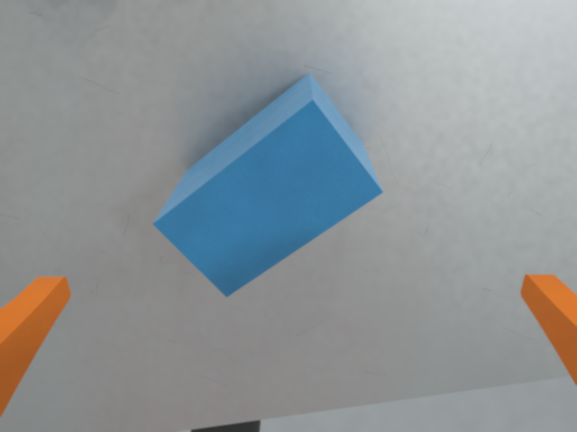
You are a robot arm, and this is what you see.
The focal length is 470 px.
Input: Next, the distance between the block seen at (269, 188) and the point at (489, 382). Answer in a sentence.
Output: The 3D distance between the block seen at (269, 188) and the point at (489, 382) comes to 0.222 metres.
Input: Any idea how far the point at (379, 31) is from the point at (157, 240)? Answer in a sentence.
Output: The distance from the point at (379, 31) to the point at (157, 240) is 0.162 metres.
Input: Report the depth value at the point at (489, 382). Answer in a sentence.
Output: In this image, the depth of the point at (489, 382) is roughly 0.309 metres.
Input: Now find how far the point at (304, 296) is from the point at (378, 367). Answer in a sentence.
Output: Measured in 3D, the distance from the point at (378, 367) to the point at (304, 296) is 0.074 metres.
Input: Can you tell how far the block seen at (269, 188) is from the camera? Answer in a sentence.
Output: The estimated depth of the block seen at (269, 188) from the camera is 0.185 metres.
